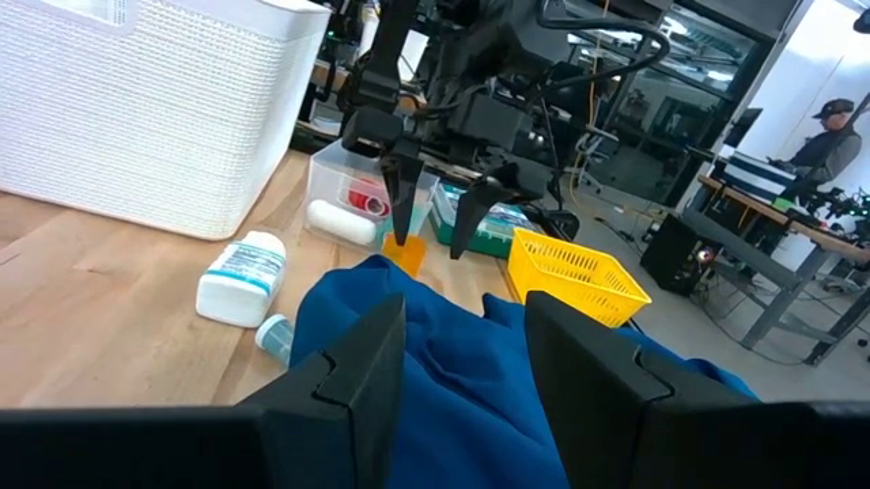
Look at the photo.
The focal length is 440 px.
forward reach from the fingertips to the white bottle near x=239, y=283: 187 mm.
the white bottle near x=239, y=283 sideways distance from gripper: 146 mm left.
